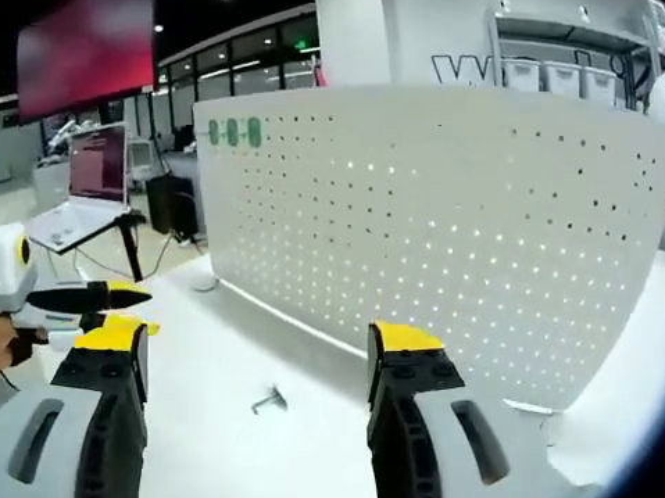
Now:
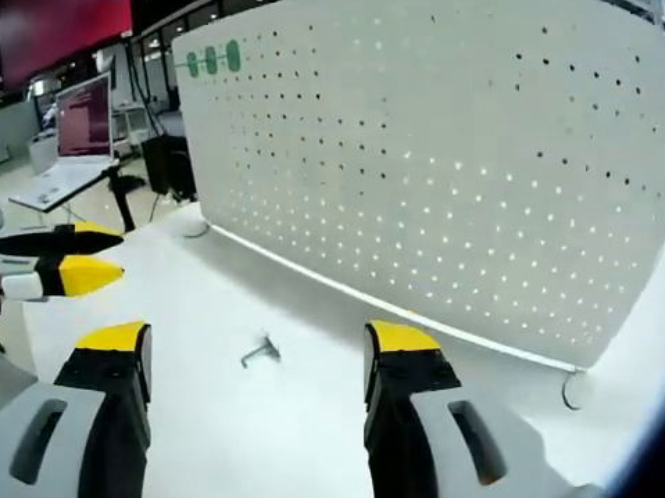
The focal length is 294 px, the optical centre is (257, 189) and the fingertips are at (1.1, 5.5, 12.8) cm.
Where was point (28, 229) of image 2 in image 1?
[62, 284]
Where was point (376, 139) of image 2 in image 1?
[382, 206]
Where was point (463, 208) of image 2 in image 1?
[457, 265]
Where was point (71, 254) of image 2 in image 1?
[105, 309]
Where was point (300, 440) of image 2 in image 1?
[306, 475]
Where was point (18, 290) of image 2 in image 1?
[62, 343]
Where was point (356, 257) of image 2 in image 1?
[358, 306]
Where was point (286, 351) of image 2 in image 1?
[293, 400]
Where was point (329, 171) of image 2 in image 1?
[337, 236]
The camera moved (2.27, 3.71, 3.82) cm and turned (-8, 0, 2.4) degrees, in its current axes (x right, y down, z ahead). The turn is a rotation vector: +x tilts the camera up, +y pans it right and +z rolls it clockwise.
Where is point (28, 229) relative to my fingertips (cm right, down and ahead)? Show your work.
In image 1: (62, 284)
Lens distortion: too large to triangulate
Depth ~ 20.7 cm
Right of the camera ~ -21.0 cm
Down from the camera ~ 3.7 cm
From the fingertips = (right, down, depth) - fingertips = (-21.0, 3.7, 20.7) - (1.1, 5.5, 12.8) = (-22.1, -1.8, 7.9) cm
Between the fingers? no
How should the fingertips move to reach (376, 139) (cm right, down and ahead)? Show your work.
In image 1: (382, 206)
Lens distortion: too large to triangulate
Depth ~ 26.9 cm
Right of the camera ~ 11.8 cm
Down from the camera ~ -5.0 cm
From the fingertips = (right, down, depth) - fingertips = (11.8, -5.0, 26.9) - (1.1, 5.5, 12.8) = (10.7, -10.5, 14.1) cm
Between the fingers? no
